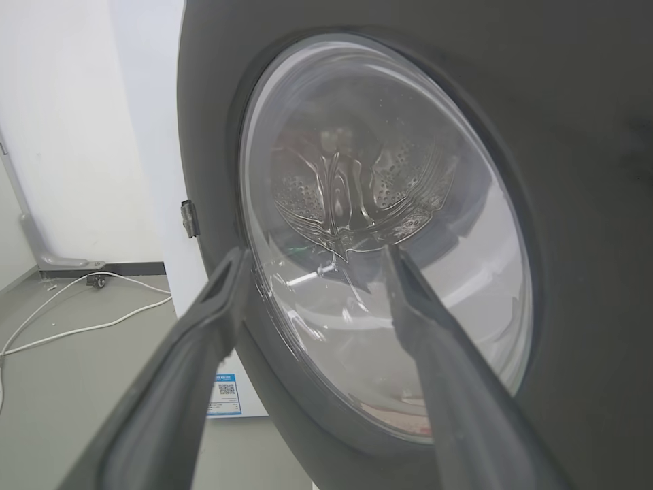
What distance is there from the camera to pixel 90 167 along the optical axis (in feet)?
3.206

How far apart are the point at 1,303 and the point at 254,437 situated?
0.911 metres

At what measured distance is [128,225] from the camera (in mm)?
1074

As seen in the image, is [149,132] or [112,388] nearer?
[149,132]

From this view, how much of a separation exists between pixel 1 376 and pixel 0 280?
0.332 metres

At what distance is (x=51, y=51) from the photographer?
82.5 cm

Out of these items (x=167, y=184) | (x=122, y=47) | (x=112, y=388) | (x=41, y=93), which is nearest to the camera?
(x=122, y=47)

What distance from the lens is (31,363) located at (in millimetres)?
808

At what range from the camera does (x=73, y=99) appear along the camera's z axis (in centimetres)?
88.5

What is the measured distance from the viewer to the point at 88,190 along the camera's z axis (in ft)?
3.317

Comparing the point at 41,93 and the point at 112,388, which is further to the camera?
the point at 41,93

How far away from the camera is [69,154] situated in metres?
0.954

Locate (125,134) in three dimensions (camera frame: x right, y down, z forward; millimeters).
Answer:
(-572, -315, 927)

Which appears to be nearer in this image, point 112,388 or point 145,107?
point 145,107

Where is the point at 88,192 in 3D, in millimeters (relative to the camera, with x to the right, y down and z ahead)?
(-741, -164, 1013)

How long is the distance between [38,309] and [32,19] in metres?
0.814

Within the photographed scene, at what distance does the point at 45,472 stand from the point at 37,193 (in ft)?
2.676

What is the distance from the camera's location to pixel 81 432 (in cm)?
64.2

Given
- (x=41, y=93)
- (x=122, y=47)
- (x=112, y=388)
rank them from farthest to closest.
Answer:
(x=41, y=93), (x=112, y=388), (x=122, y=47)

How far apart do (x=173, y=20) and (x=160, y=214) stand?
23.2 cm

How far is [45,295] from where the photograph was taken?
1059 mm

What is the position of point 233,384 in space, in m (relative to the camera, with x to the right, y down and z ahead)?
(-0.165, 0.248, 0.598)

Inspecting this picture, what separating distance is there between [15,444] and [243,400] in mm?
464
